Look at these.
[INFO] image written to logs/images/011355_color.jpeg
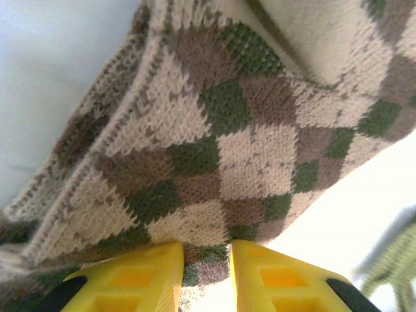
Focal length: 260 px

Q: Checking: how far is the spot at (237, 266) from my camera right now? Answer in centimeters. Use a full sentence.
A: The spot at (237, 266) sits 7.4 centimetres from the camera.
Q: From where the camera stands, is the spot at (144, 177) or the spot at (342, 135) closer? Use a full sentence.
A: Comparing the spot at (144, 177) and the spot at (342, 135), the smaller distance from the camera belongs to the spot at (144, 177).
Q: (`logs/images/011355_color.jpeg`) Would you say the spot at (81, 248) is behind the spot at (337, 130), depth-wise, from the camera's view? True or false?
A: False.
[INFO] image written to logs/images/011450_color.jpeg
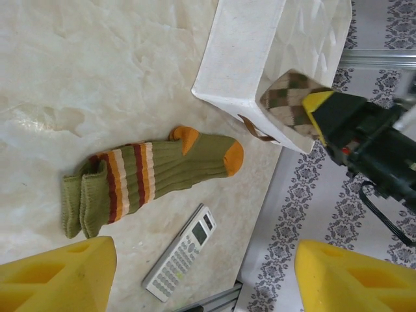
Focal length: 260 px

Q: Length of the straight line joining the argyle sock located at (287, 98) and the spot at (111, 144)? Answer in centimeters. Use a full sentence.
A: The Euclidean distance from the argyle sock located at (287, 98) to the spot at (111, 144) measures 22.8 centimetres.
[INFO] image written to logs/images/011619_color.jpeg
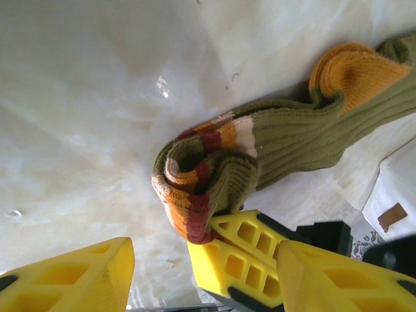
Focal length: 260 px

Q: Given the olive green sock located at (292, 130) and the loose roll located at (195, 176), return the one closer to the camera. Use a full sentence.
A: Comparing the olive green sock located at (292, 130) and the loose roll located at (195, 176), the smaller distance from the camera belongs to the loose roll.
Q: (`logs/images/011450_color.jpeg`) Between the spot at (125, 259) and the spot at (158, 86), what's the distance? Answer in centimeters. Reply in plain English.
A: Straight-line distance, the spot at (125, 259) to the spot at (158, 86): 24.4 centimetres.
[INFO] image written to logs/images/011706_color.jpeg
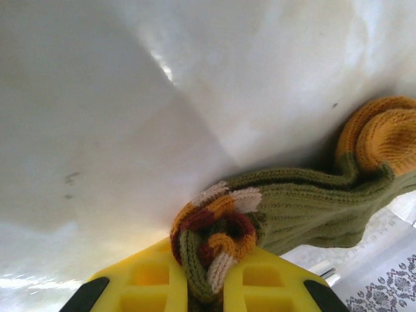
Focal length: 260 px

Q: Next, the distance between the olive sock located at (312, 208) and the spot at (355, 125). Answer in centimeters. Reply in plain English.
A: Straight-line distance, the olive sock located at (312, 208) to the spot at (355, 125): 3.3 centimetres.
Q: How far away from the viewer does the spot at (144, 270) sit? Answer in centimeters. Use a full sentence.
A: From the lens, the spot at (144, 270) is about 7.1 centimetres away.
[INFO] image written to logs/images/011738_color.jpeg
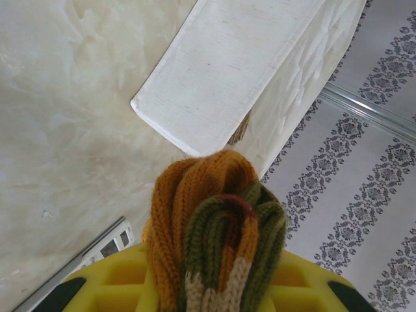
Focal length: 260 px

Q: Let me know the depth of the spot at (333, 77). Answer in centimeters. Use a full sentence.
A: From the lens, the spot at (333, 77) is about 67.0 centimetres away.
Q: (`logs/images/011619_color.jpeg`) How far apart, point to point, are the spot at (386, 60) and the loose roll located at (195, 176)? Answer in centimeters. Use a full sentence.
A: Taking depth into account, the spot at (386, 60) and the loose roll located at (195, 176) are 11.4 centimetres apart.
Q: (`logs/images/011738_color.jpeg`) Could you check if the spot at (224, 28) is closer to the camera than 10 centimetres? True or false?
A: False.
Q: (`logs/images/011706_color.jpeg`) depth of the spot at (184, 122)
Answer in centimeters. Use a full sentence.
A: Looking through the camera, the spot at (184, 122) is about 5.9 centimetres away.
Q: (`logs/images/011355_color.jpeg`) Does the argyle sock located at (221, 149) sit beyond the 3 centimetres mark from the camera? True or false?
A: True.
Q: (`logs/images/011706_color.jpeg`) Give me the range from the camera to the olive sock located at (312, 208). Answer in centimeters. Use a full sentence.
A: The scene depth at the olive sock located at (312, 208) is 8.8 centimetres.
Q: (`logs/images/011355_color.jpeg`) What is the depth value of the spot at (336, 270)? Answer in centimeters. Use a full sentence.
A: Looking through the camera, the spot at (336, 270) is about 16.3 centimetres away.
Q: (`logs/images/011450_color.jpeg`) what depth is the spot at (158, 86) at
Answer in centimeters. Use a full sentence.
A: The distance from the camera to the spot at (158, 86) is 33.0 centimetres.
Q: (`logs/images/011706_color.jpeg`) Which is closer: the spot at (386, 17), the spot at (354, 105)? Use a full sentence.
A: Between the spot at (386, 17) and the spot at (354, 105), the one that comes first in depth is the spot at (386, 17).
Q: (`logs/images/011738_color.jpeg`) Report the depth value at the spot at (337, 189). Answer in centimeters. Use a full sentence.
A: Looking through the camera, the spot at (337, 189) is about 65.5 centimetres away.
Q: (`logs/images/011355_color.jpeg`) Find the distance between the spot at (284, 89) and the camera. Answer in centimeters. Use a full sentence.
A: The estimated depth of the spot at (284, 89) from the camera is 6.7 centimetres.
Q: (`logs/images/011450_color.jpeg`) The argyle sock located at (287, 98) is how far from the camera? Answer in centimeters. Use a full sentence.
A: As far as I can tell, the argyle sock located at (287, 98) is 33.2 centimetres from the camera.
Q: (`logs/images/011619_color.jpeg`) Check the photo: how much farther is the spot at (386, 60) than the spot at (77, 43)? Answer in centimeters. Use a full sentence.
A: The additional distance from the camera to the spot at (386, 60), beyond the spot at (77, 43), is 5.8 centimetres.
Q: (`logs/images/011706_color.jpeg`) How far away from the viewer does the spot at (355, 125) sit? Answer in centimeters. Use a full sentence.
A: The spot at (355, 125) appears at a camera distance of 8.8 centimetres.
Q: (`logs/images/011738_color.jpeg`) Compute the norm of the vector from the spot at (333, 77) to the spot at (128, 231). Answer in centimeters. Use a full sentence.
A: The distance from the spot at (333, 77) to the spot at (128, 231) is 62.8 centimetres.
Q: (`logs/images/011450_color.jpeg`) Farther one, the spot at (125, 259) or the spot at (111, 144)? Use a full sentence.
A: Of the two, the spot at (125, 259) and the spot at (111, 144), the farther is the spot at (125, 259).
